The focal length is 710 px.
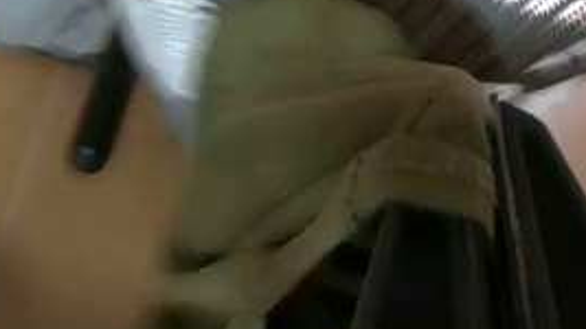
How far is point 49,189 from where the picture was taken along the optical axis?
808mm

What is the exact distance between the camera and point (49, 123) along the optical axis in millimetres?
830

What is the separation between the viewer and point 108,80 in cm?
84.0

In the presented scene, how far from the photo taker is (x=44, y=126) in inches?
32.57

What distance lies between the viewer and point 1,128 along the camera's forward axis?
818mm

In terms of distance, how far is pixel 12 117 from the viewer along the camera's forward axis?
2.702 feet

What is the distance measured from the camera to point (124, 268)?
2.621 ft
